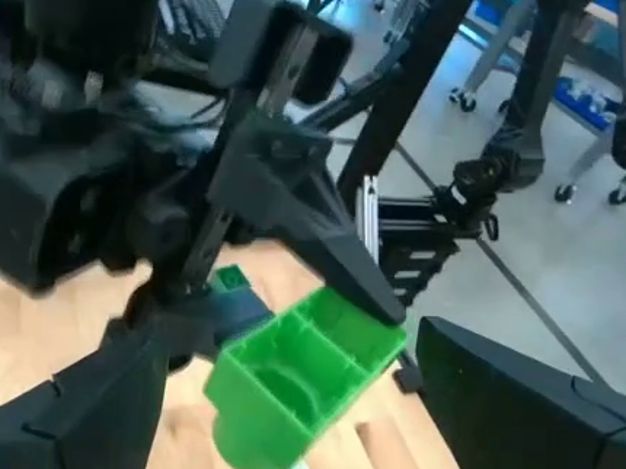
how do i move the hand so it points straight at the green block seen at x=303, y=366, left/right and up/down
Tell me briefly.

Approximately 7 millimetres to the right and 25 millimetres down.

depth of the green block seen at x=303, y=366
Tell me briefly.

140 millimetres.

